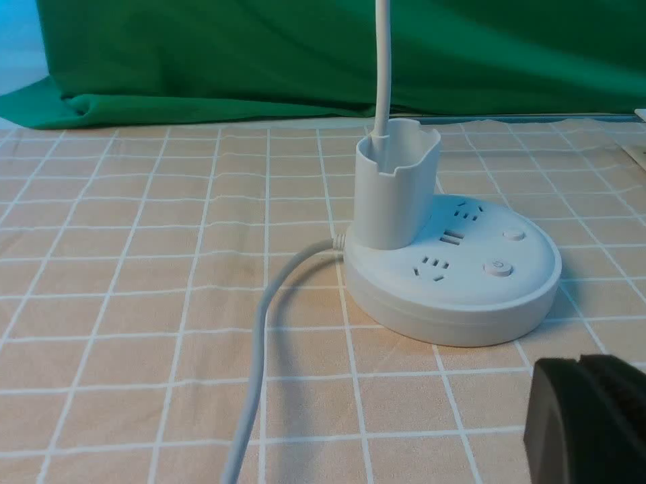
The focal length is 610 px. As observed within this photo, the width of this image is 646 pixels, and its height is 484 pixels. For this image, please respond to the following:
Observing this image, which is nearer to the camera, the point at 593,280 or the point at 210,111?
the point at 593,280

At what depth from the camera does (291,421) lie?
0.989 ft

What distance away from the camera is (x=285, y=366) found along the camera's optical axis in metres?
0.333

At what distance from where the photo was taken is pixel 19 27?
35.98 inches

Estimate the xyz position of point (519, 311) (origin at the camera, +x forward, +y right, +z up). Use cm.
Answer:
(33.9, 11.1, -3.9)

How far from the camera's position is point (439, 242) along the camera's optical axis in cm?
37.6

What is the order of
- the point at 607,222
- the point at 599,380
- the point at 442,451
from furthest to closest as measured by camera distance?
1. the point at 607,222
2. the point at 442,451
3. the point at 599,380

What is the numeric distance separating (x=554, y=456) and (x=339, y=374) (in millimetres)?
234

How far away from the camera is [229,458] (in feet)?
0.923

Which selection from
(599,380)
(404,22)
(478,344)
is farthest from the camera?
(404,22)

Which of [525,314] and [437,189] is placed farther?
[437,189]

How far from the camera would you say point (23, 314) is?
1.221ft

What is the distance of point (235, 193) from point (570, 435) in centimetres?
43.1

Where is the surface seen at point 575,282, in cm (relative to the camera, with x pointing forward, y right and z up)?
(39.8, 16.8, -2.7)

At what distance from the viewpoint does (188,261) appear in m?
0.419

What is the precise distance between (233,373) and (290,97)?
0.379 metres

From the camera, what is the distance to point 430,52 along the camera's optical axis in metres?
0.594

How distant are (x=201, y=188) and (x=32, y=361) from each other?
210 millimetres

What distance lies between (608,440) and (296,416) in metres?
0.230

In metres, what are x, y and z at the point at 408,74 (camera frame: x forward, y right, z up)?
(0.613, 0.087, 0.169)

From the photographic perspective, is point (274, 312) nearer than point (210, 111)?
Yes

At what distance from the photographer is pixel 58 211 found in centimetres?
47.4

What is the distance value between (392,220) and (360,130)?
27.2 cm
